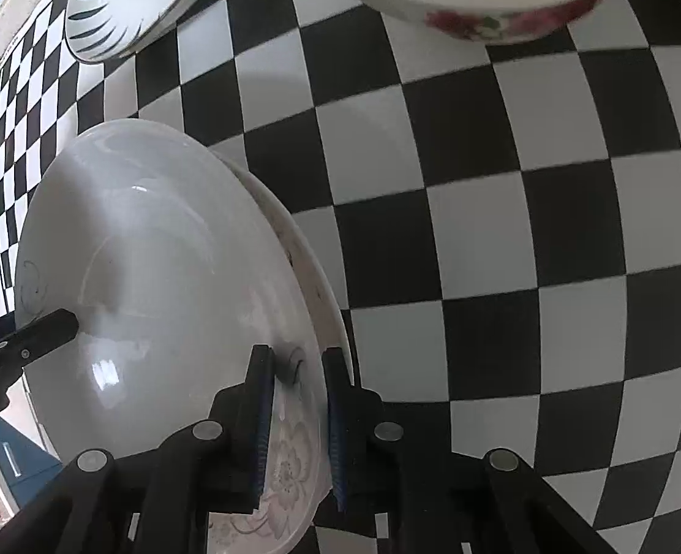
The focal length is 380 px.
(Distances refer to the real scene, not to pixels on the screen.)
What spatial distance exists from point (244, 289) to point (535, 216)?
11.2 cm

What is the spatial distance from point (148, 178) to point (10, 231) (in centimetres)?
29.6

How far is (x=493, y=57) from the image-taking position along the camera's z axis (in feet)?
0.399

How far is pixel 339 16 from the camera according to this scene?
13.9cm

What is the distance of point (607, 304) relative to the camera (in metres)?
0.118

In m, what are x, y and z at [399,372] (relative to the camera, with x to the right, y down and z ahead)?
(0.025, 0.039, 0.152)

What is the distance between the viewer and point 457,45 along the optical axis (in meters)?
0.125

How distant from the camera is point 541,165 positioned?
0.122 m

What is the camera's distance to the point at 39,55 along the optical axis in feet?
0.774

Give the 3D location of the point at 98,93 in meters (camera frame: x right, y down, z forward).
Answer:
(-0.167, -0.129, 0.202)

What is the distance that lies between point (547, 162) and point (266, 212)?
103mm

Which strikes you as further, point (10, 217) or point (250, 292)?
point (10, 217)

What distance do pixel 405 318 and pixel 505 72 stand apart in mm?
106

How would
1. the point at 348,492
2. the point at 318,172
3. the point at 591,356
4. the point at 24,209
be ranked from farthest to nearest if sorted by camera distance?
the point at 24,209
the point at 318,172
the point at 591,356
the point at 348,492

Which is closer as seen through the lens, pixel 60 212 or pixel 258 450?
pixel 258 450

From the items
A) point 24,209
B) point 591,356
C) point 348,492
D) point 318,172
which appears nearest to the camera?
point 348,492

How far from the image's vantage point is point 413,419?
153 mm

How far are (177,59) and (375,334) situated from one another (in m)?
0.181

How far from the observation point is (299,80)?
15.1 centimetres

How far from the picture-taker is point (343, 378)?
0.321ft

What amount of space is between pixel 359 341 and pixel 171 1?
22.5cm

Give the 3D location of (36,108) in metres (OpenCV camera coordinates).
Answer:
(-0.278, -0.156, 0.240)

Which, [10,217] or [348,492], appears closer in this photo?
[348,492]
